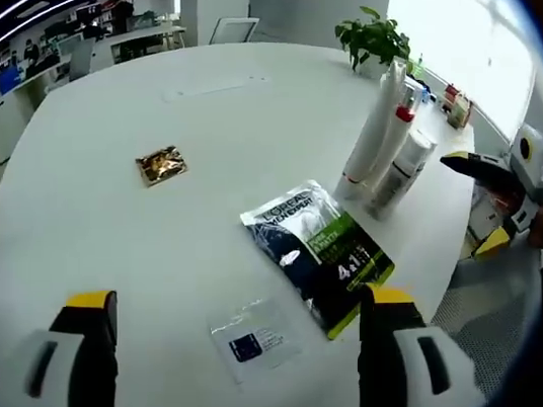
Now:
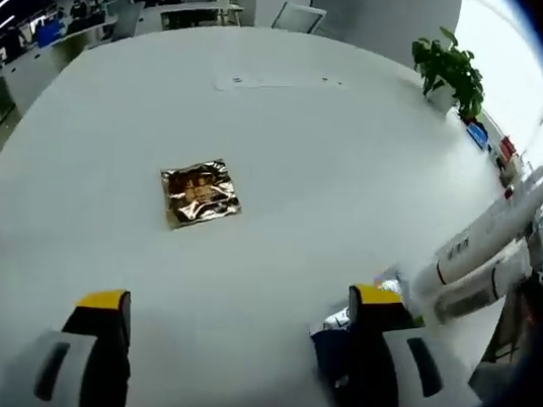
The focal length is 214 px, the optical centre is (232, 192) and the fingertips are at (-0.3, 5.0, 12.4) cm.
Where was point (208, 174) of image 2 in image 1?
[165, 154]
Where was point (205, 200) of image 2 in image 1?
[164, 168]
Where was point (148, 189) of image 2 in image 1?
[127, 170]
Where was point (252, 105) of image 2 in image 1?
[193, 108]
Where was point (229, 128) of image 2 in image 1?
[177, 126]
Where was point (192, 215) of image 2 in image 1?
[158, 177]
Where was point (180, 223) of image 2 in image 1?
[152, 182]
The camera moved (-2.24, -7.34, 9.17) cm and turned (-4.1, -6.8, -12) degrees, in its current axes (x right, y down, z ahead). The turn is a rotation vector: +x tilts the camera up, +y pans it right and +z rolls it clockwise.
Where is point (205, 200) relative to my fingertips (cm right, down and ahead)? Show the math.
In image 1: (164, 168)
Lens distortion: small
Without the rotation = (164, 168) rotated by (4.1, 6.8, 12) degrees = (198, 142)
Parallax in y = 142 - 200 = -58 px
Pixels from centre = 142 - 192 = -50 px
Depth = (focal length * move down - pixels from centre * move ahead) / parallax = (214 * (-7.34) - (-50) * 9.17) / (-58) = (-1570.76 - (-458.5)) / (-58) = -1112.26 / (-58) = 19.2 cm
Right of the camera = (x - centre x) * depth / focal length = (205 - 232) * 19.2 / 214 = -2.4 cm
Down from the camera = (y - centre y) * depth / focal length = (200 - 192) * 19.2 / 214 = 0.7 cm
From the fingertips = (right, down, depth) - fingertips = (-2.4, 0.7, 19.2) - (-0.3, 5.0, 12.4) = (-2.1, -4.3, 6.8) cm
Between the fingers? no
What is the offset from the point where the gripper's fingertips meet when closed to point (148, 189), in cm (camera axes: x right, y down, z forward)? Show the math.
In image 1: (127, 170)
Lens distortion: too large to triangulate
Depth ≈ 19.2 cm
Right of the camera ≈ -7.9 cm
Down from the camera ≈ -0.3 cm
From the fingertips = (right, down, depth) - fingertips = (-7.9, -0.3, 19.2) - (-0.3, 5.0, 12.4) = (-7.6, -5.3, 6.8) cm
Between the fingers? no
